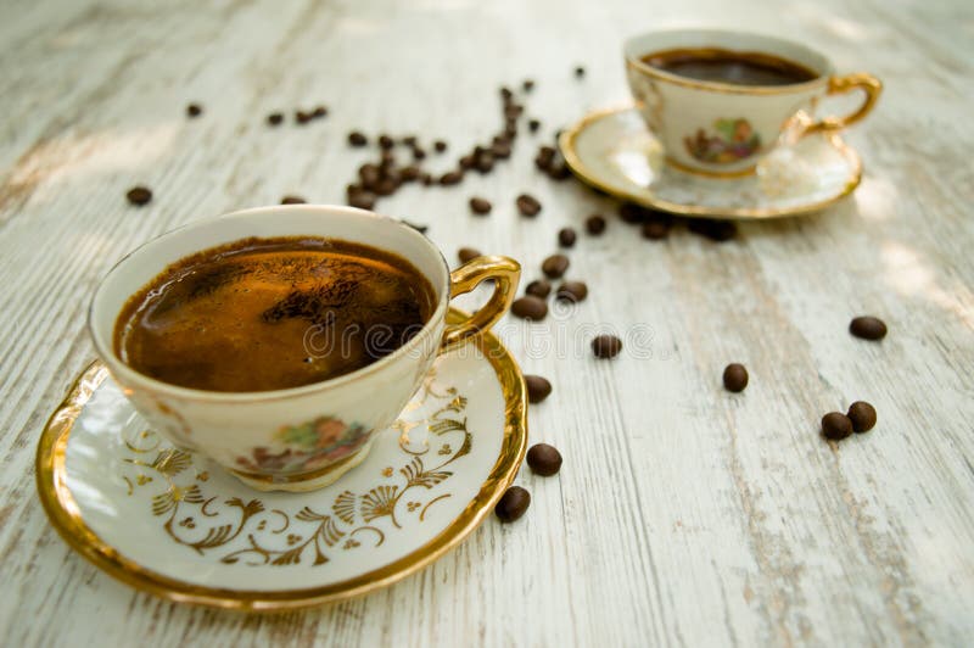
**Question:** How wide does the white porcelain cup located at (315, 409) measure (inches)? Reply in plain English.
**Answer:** Measured across, the white porcelain cup located at (315, 409) comes to 4.1 inches.

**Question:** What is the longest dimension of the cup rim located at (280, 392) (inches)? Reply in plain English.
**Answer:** The estimated length of the cup rim located at (280, 392) is 3.6 inches.

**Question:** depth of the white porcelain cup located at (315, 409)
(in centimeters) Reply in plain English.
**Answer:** The z-distance from the camera to the white porcelain cup located at (315, 409) is 26.6 centimeters.

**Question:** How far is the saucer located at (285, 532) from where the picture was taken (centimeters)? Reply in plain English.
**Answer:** The distance between the lens and the saucer located at (285, 532) is 28.4 centimeters.

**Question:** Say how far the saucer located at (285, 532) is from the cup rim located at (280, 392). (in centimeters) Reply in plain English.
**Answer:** The Euclidean distance from the saucer located at (285, 532) to the cup rim located at (280, 392) measures 4.6 centimeters.

